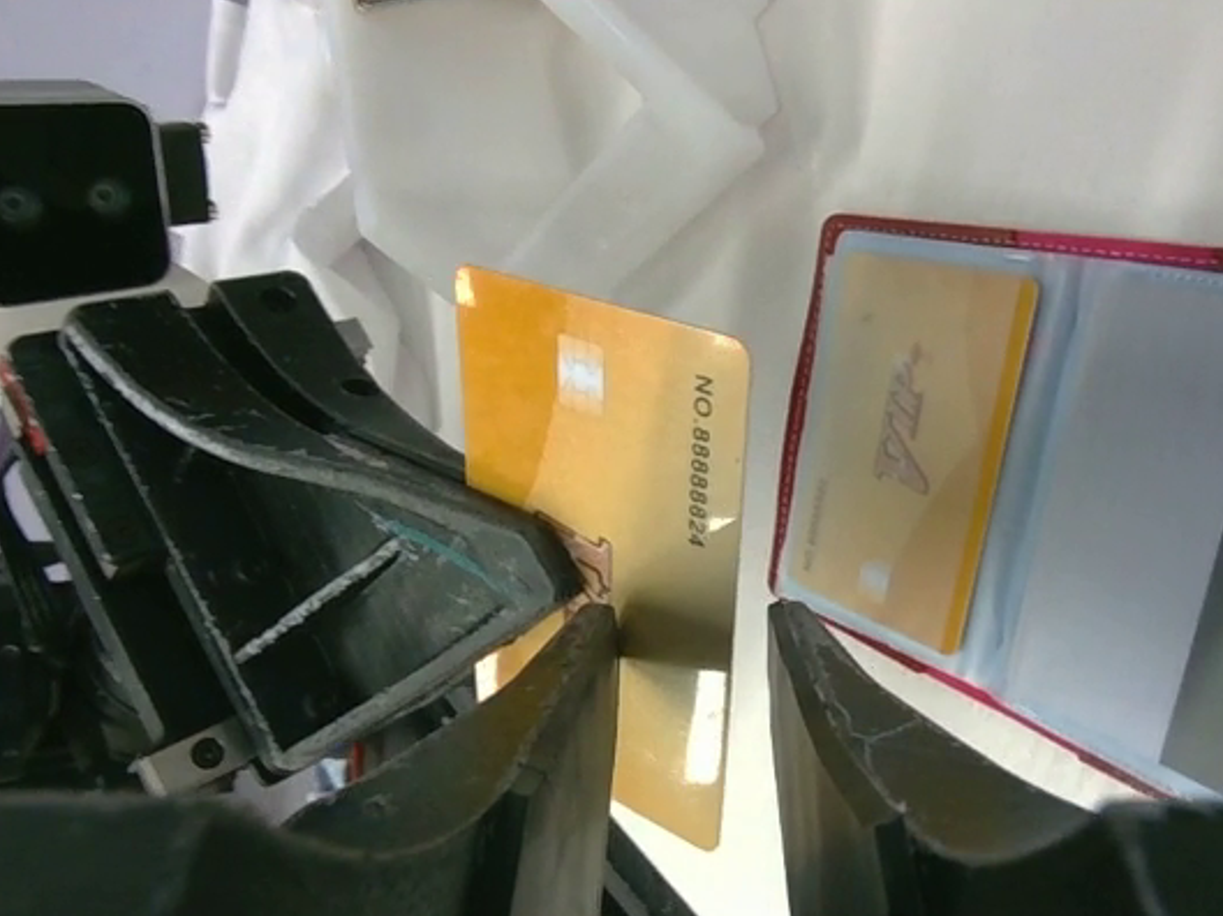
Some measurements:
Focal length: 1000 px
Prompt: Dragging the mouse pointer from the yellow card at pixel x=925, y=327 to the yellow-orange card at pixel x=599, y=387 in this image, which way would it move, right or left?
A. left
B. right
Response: A

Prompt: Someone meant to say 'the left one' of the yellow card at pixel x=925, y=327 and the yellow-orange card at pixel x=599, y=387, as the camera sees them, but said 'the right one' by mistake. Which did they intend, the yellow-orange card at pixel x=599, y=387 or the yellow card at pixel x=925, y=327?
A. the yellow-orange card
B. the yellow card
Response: A

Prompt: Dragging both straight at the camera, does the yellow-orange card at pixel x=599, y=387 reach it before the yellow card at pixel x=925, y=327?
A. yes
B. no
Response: A

